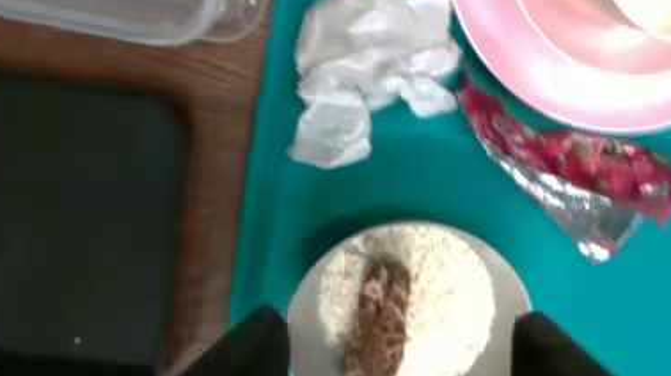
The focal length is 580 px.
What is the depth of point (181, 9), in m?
0.29
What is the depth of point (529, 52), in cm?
28.4
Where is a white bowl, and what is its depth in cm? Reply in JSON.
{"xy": [307, 300], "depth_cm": 29.9}
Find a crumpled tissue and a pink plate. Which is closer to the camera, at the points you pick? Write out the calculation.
Crumpled tissue: at (364, 61), depth ~ 24.8 cm
Pink plate: at (545, 94), depth ~ 28.4 cm
Compare the depths: 24.8 < 28.4
Closer to the camera: crumpled tissue
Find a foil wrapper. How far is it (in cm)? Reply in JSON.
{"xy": [579, 174], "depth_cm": 28.3}
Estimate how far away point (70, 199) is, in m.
0.30
